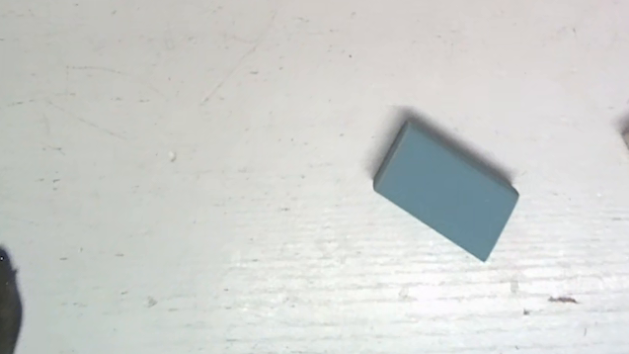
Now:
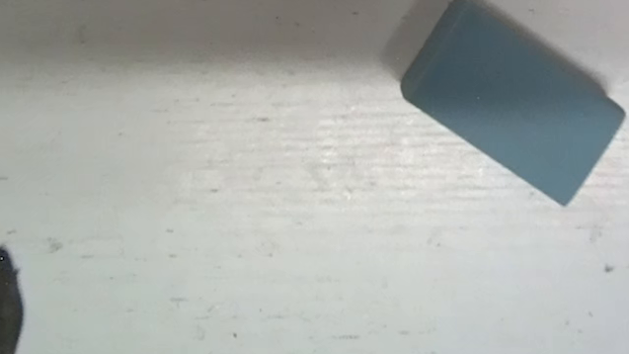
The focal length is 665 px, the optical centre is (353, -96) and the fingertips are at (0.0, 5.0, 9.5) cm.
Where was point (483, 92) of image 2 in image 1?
[426, 184]
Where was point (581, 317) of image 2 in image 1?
[510, 350]
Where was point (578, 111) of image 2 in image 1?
[489, 195]
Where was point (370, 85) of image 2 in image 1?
[354, 183]
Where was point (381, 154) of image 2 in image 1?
[363, 231]
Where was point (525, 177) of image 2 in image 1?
[460, 244]
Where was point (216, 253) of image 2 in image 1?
[256, 306]
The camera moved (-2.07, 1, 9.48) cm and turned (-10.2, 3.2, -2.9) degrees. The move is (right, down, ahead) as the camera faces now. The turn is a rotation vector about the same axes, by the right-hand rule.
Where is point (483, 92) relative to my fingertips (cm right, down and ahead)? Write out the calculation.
Match in image 1: (426, 184)
Lens distortion: small
Corrected for the turn = (426, 184) rotated by (10.2, -3.2, 2.9) degrees = (375, 54)
Parallax in x = 375 - 483 = -108 px
Pixels from centre = 375 - 353 = 22 px
Depth = (focal length * move right - pixels from centre * move ahead) / parallax = (665 * (-2.07) - 22 * 9.48) / (-108) = (-1376.55 - 208.56) / (-108) = -1585.11 / (-108) = 14.7 cm
Right of the camera ~ 2.9 cm
Down from the camera ~ 3.9 cm
Offset = (right, down, depth) - fingertips = (2.9, 3.9, 14.7) - (0.0, 5.0, 9.5) = (2.9, -1.1, 5.2) cm
If I closed now, would that point be between the fingertips? no
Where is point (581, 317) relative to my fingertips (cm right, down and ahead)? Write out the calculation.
Match in image 1: (510, 350)
Lens distortion: small
Corrected for the turn = (510, 350) rotated by (10.2, -3.2, 2.9) degrees = (441, 197)
Parallax in x = 441 - 581 = -140 px
Pixels from centre = 441 - 353 = 88 px
Depth = (focal length * move right - pixels from centre * move ahead) / parallax = (665 * (-2.07) - 88 * 9.48) / (-140) = (-1376.55 - 834.24) / (-140) = -2210.79 / (-140) = 15.8 cm
Right of the camera ~ 5.4 cm
Down from the camera ~ 9.2 cm
Offset = (right, down, depth) - fingertips = (5.4, 9.2, 15.8) - (0.0, 5.0, 9.5) = (5.4, 4.2, 6.3) cm
If I closed now, would that point be between the fingertips? no
